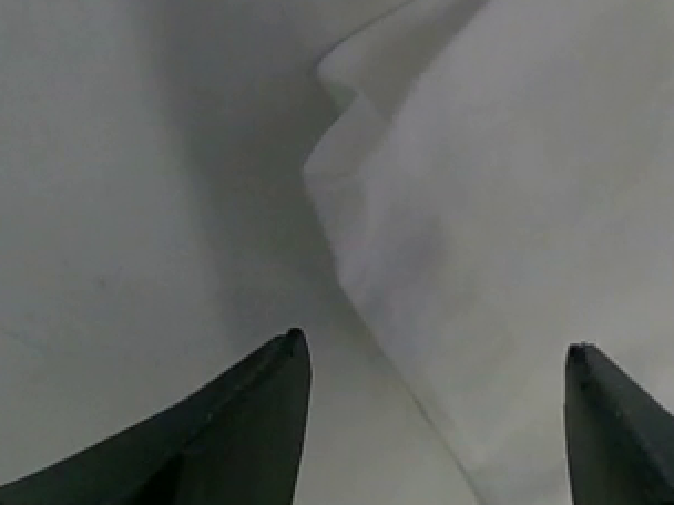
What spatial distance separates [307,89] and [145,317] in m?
0.06

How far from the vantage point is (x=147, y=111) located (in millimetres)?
179

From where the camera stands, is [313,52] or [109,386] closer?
[313,52]

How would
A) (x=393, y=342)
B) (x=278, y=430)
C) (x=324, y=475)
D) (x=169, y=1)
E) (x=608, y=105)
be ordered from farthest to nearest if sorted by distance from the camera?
(x=324, y=475) → (x=393, y=342) → (x=608, y=105) → (x=169, y=1) → (x=278, y=430)

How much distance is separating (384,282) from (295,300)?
2.1 cm

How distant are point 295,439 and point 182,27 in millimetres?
82

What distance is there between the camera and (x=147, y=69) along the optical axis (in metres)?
0.17

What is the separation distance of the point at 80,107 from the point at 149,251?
35 millimetres

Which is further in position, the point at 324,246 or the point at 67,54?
the point at 324,246

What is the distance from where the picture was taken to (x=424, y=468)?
24.6cm

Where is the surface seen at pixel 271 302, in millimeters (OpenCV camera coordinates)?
(-15, 12, 208)

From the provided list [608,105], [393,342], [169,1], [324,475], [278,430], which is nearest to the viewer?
[278,430]

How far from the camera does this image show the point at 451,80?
0.19 metres

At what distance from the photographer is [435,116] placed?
7.48 inches

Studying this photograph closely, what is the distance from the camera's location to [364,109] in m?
0.19

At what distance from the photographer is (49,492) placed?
0.09m

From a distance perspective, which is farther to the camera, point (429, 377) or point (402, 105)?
point (429, 377)

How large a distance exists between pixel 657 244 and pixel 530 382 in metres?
0.05

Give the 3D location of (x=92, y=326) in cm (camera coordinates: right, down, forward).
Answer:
(-5.3, 1.6, 20.2)

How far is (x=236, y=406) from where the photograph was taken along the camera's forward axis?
0.366 feet

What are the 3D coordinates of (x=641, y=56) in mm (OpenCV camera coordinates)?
(70, -45, 191)

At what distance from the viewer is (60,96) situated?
175 mm

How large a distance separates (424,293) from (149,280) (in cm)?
6.4
